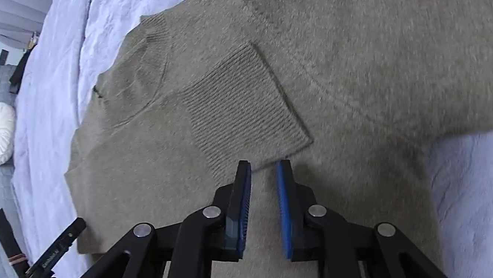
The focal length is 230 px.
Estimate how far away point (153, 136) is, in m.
0.168
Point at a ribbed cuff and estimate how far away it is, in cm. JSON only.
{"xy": [242, 108], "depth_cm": 13.6}
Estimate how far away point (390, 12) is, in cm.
10.5
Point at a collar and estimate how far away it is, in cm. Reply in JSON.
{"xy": [153, 35], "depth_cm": 18.0}
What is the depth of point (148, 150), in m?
0.170
